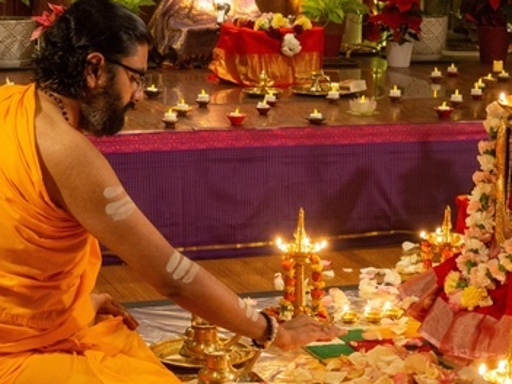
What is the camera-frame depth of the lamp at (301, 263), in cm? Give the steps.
Opposite edges: (301, 207), (303, 314)
Actual size across the line of sight: about 26.8 cm
Size in pixels = sqrt((303 - 301)^2 + (314 - 207)^2) = 107 px
Focal length: about 1460 px
Depth = focal length * actual size / size in pixels = 1460 * 26.8 / 107 = 365.7 cm
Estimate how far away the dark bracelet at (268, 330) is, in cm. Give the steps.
Opposite edges: (270, 313), (261, 348)
Actual size across the line of sight: about 8.1 cm
Size in pixels = sqrt((270 - 261)^2 + (348 - 313)^2) = 36 px
Depth = focal length * actual size / size in pixels = 1460 * 8.1 / 36 = 328.5 cm
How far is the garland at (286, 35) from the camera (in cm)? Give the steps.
Opposite edges: (252, 27), (312, 27)
Actual size across the line of sight: about 24.7 cm
Size in pixels = 312 - 252 = 60 px
Depth = focal length * actual size / size in pixels = 1460 * 24.7 / 60 = 601.0 cm
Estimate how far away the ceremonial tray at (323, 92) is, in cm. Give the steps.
Opposite edges: (293, 93), (359, 89)
Actual size across the line of sight: about 24.6 cm
Size in pixels = sqrt((359 - 293)^2 + (93 - 89)^2) = 66 px
Depth = focal length * actual size / size in pixels = 1460 * 24.6 / 66 = 544.2 cm
